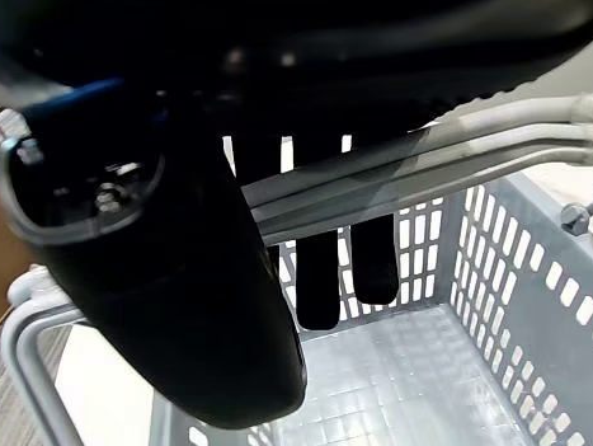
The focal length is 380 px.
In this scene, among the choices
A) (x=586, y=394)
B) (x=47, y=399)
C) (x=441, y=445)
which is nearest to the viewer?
(x=47, y=399)

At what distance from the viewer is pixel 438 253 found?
37.6 cm

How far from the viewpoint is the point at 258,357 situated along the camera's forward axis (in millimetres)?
65

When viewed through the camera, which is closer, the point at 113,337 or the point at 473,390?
the point at 113,337

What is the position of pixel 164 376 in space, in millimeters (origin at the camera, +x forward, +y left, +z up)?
(61, 22, -25)

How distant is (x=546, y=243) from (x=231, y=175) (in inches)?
9.87

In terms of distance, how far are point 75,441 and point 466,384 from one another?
0.337m

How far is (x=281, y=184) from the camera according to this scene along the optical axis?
0.085 m

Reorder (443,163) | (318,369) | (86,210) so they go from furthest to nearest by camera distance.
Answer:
1. (318,369)
2. (443,163)
3. (86,210)

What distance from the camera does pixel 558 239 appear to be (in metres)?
0.235

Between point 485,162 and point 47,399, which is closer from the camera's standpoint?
point 485,162

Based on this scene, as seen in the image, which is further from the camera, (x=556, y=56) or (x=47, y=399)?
(x=47, y=399)

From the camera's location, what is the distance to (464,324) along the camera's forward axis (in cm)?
38.8

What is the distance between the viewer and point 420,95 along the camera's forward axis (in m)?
0.063

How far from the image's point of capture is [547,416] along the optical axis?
275 millimetres

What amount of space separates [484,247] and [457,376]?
13.2 cm

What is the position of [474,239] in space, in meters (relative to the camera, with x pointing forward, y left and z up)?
(0.331, -0.152, -0.014)

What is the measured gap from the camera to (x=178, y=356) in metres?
0.059

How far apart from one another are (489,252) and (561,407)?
119 mm

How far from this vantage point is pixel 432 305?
41.9 centimetres

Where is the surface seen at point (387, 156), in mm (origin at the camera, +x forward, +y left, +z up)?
(86, -20, 14)

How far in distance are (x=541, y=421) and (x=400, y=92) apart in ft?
1.073

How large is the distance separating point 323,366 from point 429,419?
0.114m
